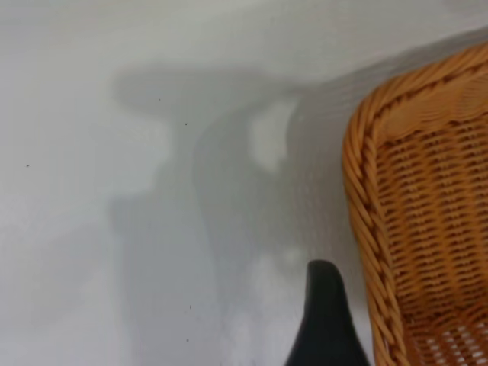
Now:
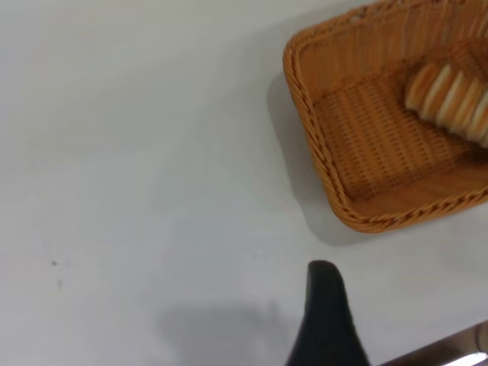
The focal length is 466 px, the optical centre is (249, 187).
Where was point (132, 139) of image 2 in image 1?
[30, 192]
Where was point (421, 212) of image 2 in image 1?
out of view
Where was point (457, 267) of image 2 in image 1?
out of view
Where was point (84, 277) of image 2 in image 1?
out of view
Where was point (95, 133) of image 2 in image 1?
out of view
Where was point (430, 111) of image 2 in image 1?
out of view
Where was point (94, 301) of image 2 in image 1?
out of view
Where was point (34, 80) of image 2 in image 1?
out of view
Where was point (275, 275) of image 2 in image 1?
out of view
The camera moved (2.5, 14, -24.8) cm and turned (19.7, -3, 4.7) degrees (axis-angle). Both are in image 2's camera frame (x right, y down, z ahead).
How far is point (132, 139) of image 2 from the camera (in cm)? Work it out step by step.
Same point in image 1: (30, 192)
Lens distortion: small
Corrected for the turn = (30, 192) rotated by (-19.7, 3, -4.7) degrees = (53, 376)
Disparity in y = 376 - 139 = 237 px
Pixels from centre = 376 - 187 = 189 px
Depth = (focal length * move down - pixels from centre * move ahead) / disparity = (466 * 14 - 189 * (-24.8)) / 237 = (6524 - (-4687.2)) / 237 = 11211.2 / 237 = 47.3 cm
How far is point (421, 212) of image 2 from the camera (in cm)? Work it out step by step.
Same point in image 1: out of view, so can't triangulate
Estimated depth ~ 39.7 cm
